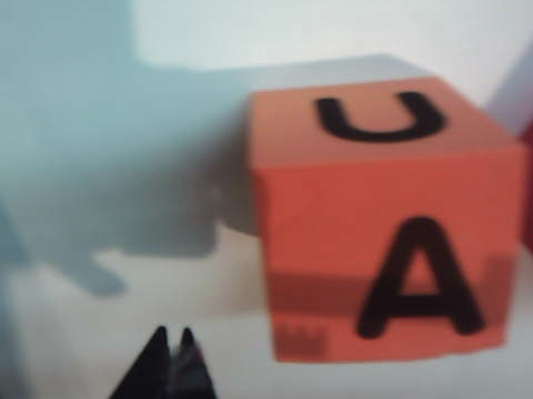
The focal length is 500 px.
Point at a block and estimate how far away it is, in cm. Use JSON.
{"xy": [392, 184], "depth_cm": 9.8}
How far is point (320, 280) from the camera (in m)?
0.108
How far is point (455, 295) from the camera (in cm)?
10.6
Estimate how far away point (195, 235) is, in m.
0.165
